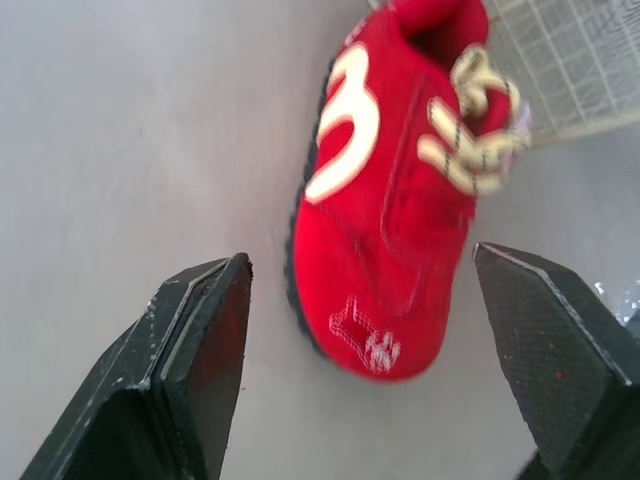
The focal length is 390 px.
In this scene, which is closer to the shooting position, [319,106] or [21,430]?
[21,430]

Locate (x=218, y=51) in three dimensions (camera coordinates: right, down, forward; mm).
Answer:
(-44, -77, 164)

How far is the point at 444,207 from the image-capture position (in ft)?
0.493

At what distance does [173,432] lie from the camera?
0.198 feet

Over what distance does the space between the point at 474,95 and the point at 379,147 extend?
0.042 m

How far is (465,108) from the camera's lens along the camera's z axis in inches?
5.99

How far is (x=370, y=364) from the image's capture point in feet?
0.535

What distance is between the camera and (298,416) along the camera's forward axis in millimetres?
167

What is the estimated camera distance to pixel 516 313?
0.082m

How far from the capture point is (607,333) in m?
0.060

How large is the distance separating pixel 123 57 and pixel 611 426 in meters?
0.174

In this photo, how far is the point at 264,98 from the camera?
173 millimetres

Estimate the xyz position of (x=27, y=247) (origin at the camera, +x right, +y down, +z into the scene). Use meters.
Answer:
(-0.096, 0.004, 0.127)

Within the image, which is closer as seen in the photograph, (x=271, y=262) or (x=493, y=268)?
(x=493, y=268)

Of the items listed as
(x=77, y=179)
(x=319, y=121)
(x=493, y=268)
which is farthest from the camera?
(x=319, y=121)

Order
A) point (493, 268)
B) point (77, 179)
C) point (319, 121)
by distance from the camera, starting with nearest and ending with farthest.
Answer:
point (493, 268) < point (77, 179) < point (319, 121)

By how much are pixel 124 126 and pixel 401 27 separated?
0.379 ft

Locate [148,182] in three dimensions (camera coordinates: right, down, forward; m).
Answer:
(-0.065, -0.020, 0.147)

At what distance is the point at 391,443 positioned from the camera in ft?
0.625

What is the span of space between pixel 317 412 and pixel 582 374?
0.429ft

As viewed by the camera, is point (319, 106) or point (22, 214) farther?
point (319, 106)

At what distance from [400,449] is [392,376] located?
0.173ft
